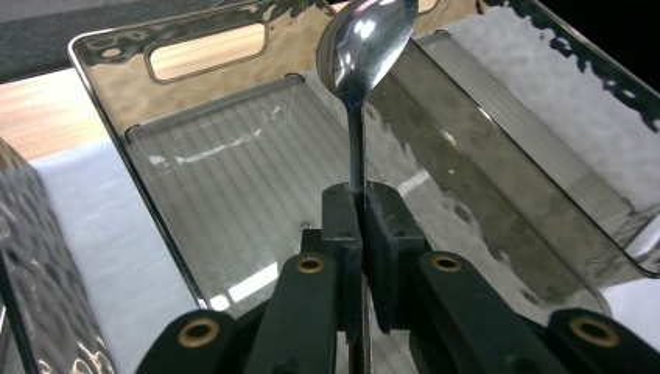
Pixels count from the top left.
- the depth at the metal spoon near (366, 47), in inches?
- Estimated at 3.6 inches.
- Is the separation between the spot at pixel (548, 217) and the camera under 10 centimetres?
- No.
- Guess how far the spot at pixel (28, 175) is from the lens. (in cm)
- 19.3 centimetres, roughly.
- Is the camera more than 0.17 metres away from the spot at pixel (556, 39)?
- Yes.
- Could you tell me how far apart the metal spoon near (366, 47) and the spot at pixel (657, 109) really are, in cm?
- My estimate is 28.9 centimetres.
